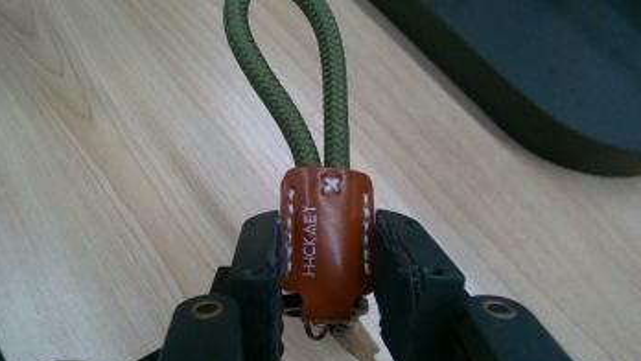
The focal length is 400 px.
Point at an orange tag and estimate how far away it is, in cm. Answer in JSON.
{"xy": [328, 212], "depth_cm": 9.8}
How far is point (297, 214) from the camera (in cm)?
10.1
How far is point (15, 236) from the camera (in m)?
0.217
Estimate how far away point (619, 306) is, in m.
0.195
